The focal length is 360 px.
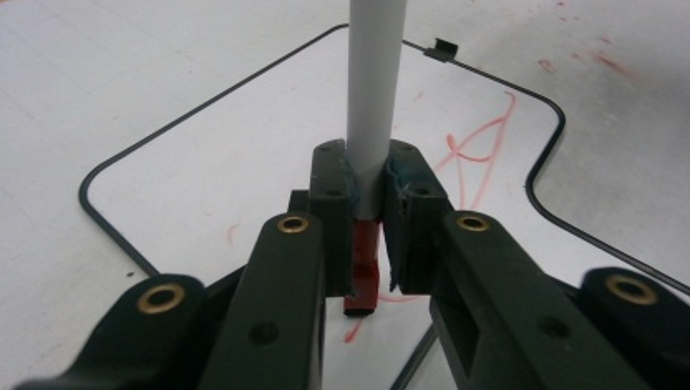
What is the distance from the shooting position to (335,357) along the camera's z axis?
118mm

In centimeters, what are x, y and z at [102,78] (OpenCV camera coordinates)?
(-14.6, -7.0, 21.4)

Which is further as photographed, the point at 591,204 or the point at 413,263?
the point at 591,204

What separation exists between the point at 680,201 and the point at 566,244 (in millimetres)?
72

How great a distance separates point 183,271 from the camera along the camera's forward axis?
135mm

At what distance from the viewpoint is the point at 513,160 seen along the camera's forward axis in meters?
0.176

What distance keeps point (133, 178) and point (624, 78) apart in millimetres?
293

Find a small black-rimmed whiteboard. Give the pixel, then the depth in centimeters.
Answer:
(224, 161), 17.1 centimeters

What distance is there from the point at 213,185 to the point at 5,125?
12.5 centimetres

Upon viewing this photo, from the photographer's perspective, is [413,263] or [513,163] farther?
[513,163]

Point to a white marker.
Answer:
[374,95]

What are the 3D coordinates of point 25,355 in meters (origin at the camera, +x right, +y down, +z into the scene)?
(-0.106, 0.053, 0.118)

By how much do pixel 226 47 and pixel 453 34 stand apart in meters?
0.161

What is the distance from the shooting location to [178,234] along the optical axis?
0.145 meters

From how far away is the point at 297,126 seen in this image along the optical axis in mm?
188

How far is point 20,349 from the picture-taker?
0.392ft

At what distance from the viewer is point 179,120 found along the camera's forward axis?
0.189 metres

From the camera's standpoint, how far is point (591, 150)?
7.42 inches

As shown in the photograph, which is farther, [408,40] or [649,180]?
[408,40]
